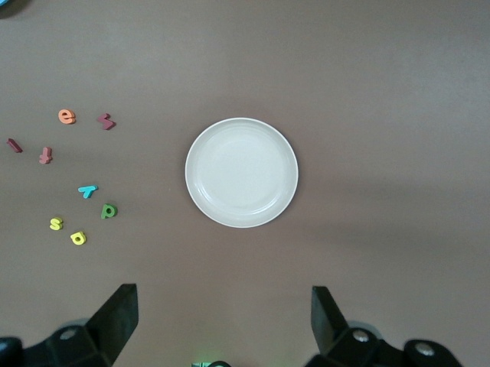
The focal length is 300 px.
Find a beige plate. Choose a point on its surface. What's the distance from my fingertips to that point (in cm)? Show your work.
Where the fingertips would meet: pixel (227, 292), depth ≈ 16.4 cm
Beige plate: pixel (241, 172), depth ≈ 54.0 cm
Forward = object depth - fingertip depth = 54.0 - 16.4 = 37.6 cm
Right of the fingertips ≈ 0.1 cm
Down from the fingertips ≈ -8.2 cm
Straight-line distance = sqrt(forward^2 + right^2 + down^2) = sqrt(37.6^2 + 0.1^2 + (-8.2)^2) = 38.5 cm
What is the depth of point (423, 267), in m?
0.562
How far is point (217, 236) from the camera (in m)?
0.580
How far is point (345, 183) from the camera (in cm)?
53.4
